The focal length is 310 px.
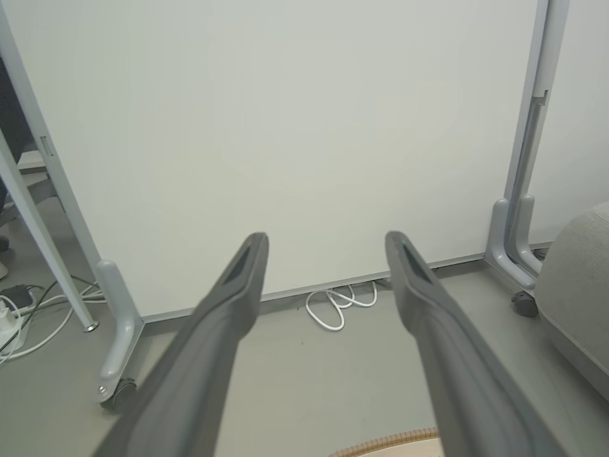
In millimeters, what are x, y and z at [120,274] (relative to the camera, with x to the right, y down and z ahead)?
(-400, 100, 718)

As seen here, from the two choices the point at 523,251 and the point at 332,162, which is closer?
the point at 332,162

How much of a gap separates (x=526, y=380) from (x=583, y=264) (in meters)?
0.266

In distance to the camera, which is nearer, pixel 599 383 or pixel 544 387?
pixel 599 383

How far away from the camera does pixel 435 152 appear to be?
0.674 m

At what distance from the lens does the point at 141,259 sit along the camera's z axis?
0.708 m

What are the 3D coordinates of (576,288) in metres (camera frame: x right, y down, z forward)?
(0.465, 0.104, 0.479)

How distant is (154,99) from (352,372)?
0.655 m

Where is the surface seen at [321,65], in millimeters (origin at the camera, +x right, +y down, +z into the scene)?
(32, -306, 568)

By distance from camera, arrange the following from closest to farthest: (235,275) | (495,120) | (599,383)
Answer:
(235,275) → (599,383) → (495,120)

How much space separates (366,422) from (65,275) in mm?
796

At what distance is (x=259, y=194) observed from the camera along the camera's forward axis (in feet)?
2.199

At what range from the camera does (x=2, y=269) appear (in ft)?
3.924

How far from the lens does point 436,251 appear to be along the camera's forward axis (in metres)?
0.800

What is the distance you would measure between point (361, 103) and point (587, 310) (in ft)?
1.789

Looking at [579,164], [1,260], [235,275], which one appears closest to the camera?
[235,275]

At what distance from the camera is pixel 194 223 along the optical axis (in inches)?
26.90

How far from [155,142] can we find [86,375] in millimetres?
558

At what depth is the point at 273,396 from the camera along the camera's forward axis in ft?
2.079

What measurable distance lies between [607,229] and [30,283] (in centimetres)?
161.0

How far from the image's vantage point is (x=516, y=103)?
2.109 ft

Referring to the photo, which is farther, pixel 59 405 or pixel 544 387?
pixel 59 405

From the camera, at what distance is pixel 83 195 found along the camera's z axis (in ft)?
2.071
